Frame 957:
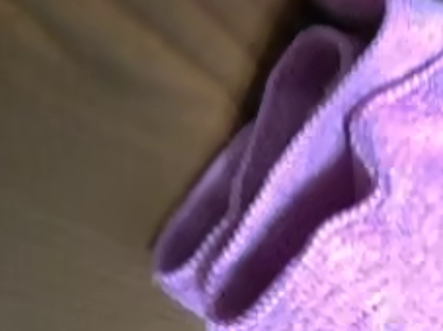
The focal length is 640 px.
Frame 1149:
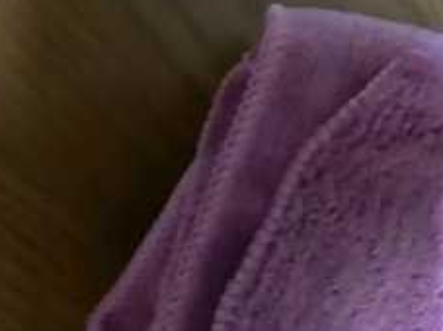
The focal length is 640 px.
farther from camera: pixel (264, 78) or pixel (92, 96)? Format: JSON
{"answer": "pixel (92, 96)"}
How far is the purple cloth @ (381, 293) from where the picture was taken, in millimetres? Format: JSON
{"answer_mm": 145}
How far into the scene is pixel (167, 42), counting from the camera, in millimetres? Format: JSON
{"answer_mm": 184}
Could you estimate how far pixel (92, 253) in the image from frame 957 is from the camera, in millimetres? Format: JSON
{"answer_mm": 185}
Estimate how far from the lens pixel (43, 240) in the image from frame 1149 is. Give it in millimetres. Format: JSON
{"answer_mm": 164}
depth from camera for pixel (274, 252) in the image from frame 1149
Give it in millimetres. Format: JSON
{"answer_mm": 130}
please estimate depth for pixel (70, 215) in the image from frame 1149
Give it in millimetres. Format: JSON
{"answer_mm": 168}
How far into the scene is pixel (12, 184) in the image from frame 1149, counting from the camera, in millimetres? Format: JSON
{"answer_mm": 160}
